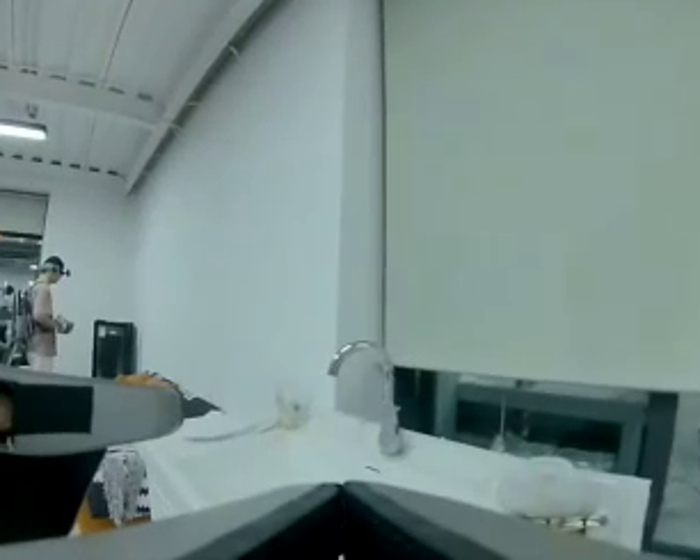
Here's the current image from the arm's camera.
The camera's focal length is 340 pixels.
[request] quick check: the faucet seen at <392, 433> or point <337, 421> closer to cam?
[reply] The faucet seen at <392, 433>.
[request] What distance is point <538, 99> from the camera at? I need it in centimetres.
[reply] Roughly 77.3 centimetres.
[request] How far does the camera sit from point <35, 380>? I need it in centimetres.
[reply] Roughly 9.7 centimetres.
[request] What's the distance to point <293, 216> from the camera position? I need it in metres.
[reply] Roughly 1.188 metres.
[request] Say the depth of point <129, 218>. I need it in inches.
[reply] Roughly 146.4 inches.
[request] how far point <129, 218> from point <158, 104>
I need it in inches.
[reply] Roughly 71.1 inches.
